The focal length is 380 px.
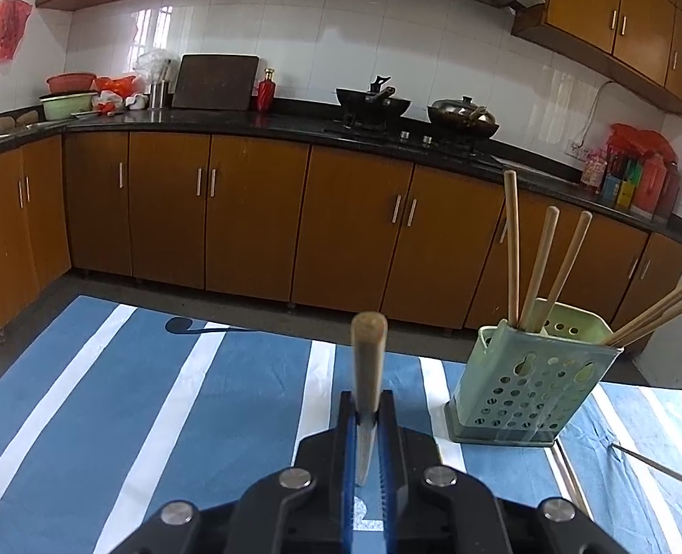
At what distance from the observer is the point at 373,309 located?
5.345 ft

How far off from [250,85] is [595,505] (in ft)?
6.522

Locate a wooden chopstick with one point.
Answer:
[368,359]

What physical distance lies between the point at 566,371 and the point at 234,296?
61.64 inches

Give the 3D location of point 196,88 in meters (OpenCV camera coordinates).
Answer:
(-0.741, -0.967, 1.689)

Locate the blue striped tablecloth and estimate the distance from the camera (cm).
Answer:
(131,402), 31.9 cm

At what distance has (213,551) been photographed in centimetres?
5.7

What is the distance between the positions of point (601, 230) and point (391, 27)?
138.5cm

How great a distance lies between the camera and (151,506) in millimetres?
231

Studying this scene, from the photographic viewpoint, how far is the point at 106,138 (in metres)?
1.325

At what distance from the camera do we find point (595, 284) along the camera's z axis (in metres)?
1.503

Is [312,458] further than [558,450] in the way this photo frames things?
No

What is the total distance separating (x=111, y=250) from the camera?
1.556 m

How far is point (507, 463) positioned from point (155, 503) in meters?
0.328

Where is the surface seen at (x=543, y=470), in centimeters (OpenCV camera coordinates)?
(20.9, 19.8, 31.9)

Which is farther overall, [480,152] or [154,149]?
[480,152]

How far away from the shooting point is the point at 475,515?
2.21 inches

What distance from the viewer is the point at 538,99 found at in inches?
66.38

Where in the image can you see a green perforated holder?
(530, 387)

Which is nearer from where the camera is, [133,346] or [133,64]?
[133,346]
